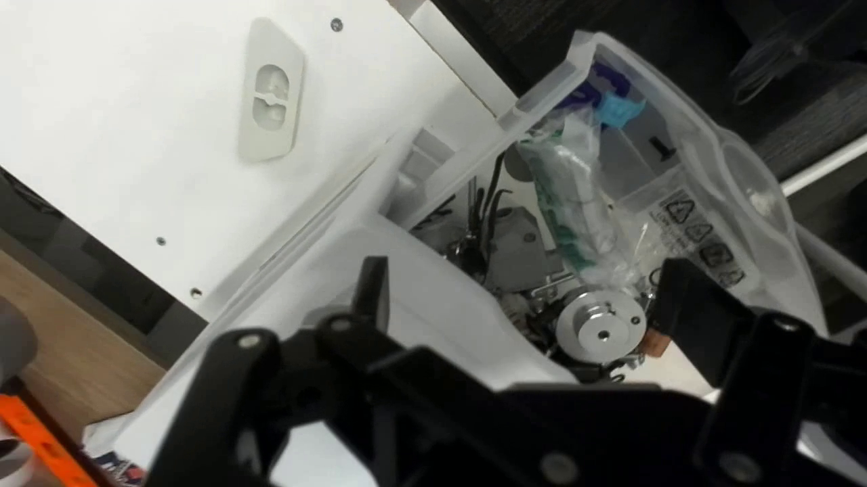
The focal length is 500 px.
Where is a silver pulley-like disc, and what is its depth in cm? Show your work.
Position in the image: (602, 326)
Edges: (571, 356), (631, 296)
Apparent size = √((631 − 571)² + (356 − 296)²) = 85 px
Physical size ≈ 4.2 cm
Distance from the camera = focal length × physical size ÷ apparent size = 500 × 4.2 ÷ 85 = 24.7 cm
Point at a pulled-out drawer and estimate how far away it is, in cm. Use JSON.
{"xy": [719, 162], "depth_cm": 17.6}
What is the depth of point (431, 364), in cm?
9.2
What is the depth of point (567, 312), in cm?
24.2
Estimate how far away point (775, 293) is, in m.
0.226
